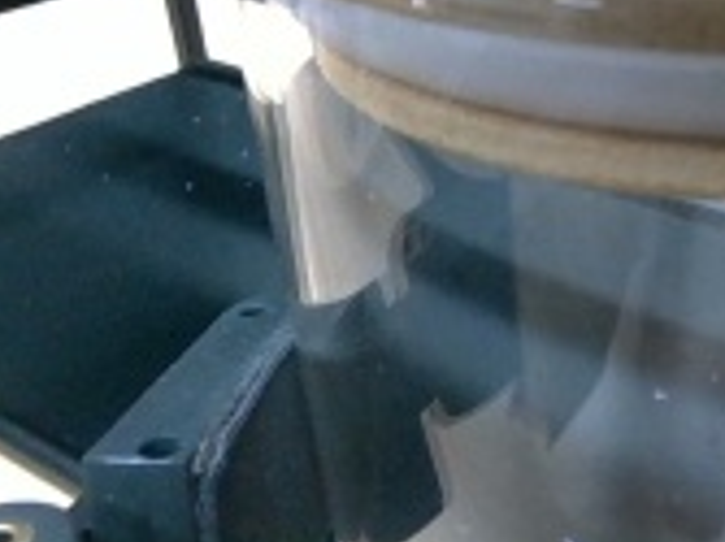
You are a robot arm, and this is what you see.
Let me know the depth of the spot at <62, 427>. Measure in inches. 9.9 inches.
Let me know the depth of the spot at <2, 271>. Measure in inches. 12.5 inches.
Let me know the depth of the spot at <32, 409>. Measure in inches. 10.1 inches.
